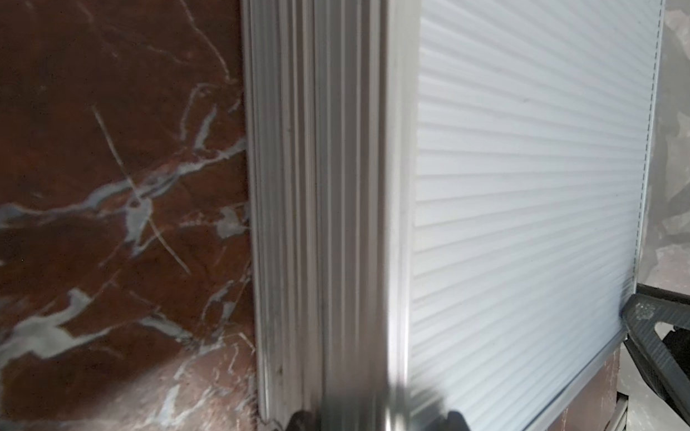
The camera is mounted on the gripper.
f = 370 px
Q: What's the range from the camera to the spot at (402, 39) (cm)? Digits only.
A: 6.9
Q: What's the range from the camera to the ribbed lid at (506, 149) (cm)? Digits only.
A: 9.6
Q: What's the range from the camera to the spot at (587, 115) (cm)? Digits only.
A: 13.4
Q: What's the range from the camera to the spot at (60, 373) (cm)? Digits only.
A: 10.0
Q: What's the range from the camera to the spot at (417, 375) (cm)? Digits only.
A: 8.6
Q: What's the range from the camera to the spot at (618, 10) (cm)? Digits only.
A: 14.4
